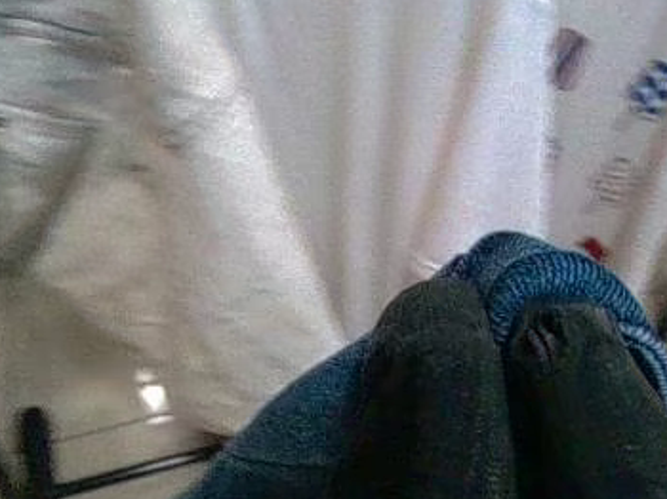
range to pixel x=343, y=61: 50 cm
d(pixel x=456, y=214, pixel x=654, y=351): 40 cm
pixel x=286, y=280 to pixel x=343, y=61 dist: 15 cm
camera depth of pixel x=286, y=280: 45 cm
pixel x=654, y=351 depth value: 8 cm
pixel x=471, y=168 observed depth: 46 cm
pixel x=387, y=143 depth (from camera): 50 cm
